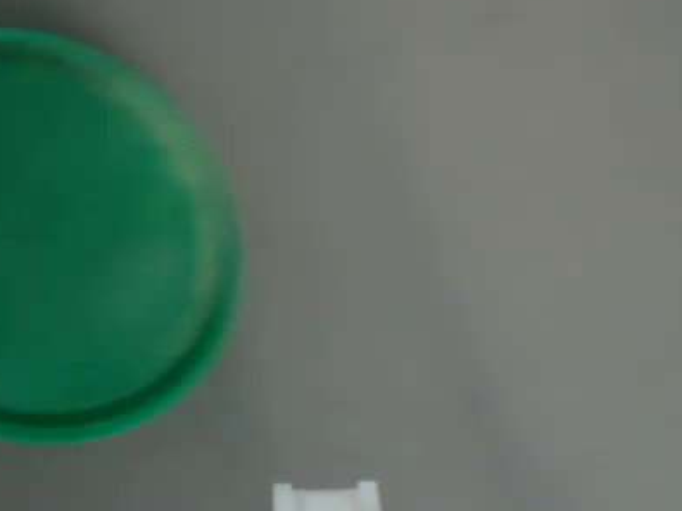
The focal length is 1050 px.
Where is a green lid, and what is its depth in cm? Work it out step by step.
Pixel: (19, 228)
Opposite edges: (18, 30), (18, 441)
Apparent size = 441 - 30 = 411 px
True size ≈ 8.6 cm
Depth = focal length × true size / apparent size = 1050 × 8.6 / 411 = 22.0 cm
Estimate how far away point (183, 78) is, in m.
0.210
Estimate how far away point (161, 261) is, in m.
0.221
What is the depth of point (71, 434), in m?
0.230
